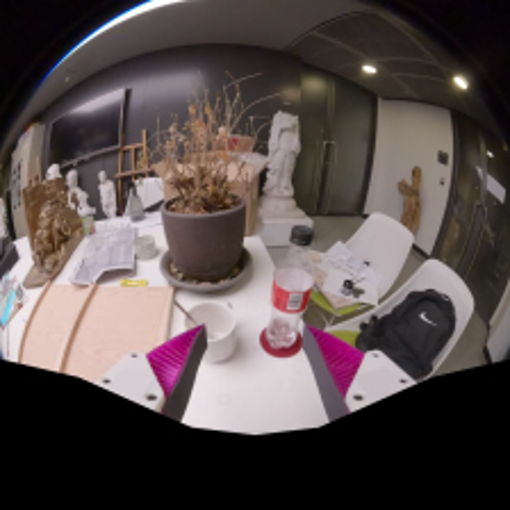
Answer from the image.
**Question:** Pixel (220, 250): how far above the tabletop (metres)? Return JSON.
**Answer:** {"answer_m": 0.109}

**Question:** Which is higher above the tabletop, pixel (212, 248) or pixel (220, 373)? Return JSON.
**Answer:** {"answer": "pixel (212, 248)"}

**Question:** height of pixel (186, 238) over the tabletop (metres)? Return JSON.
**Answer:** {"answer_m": 0.147}

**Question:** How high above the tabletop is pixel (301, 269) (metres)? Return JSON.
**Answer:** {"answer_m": 0.203}

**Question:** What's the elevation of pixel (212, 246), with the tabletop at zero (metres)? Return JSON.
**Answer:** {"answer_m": 0.124}

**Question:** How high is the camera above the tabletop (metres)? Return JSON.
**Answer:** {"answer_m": 0.350}

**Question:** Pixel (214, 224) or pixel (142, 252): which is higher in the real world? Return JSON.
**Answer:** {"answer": "pixel (214, 224)"}

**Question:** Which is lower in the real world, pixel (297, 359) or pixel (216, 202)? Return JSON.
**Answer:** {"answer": "pixel (297, 359)"}

